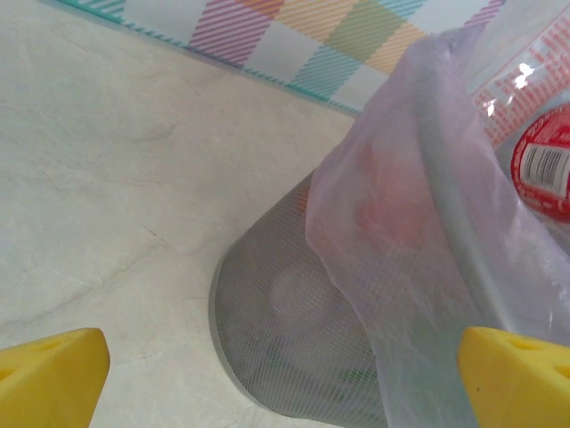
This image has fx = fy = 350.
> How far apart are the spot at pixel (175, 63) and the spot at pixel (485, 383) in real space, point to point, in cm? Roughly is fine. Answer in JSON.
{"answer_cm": 47}
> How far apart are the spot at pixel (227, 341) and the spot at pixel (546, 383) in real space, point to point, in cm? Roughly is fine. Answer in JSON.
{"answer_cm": 30}
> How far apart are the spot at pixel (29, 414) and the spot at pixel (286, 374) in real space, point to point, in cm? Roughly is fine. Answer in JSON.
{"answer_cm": 23}
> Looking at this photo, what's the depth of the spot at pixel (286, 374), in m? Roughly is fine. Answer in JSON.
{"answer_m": 0.27}
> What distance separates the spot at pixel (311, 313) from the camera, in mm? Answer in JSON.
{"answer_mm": 235}
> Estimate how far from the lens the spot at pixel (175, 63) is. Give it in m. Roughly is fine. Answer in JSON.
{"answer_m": 0.45}
